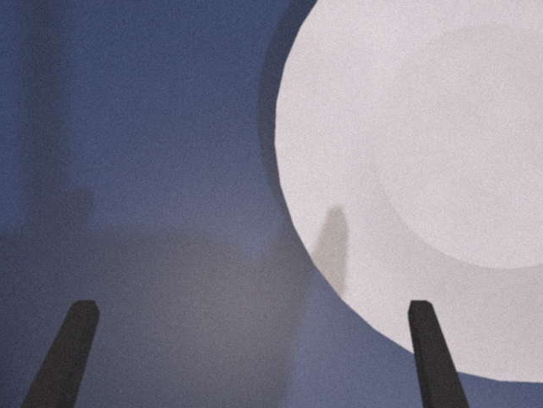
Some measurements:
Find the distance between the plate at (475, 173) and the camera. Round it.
0.18 m.
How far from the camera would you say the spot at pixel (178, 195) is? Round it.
0.19 m or so.
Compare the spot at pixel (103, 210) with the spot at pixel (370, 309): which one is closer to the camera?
Closer: the spot at pixel (370, 309)
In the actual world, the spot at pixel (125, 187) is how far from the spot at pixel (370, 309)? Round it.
Close to 0.09 m.
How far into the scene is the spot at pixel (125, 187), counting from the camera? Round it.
0.19 m.
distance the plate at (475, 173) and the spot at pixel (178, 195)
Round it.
I'd say 0.10 m.
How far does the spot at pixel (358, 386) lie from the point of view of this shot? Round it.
Close to 0.18 m.
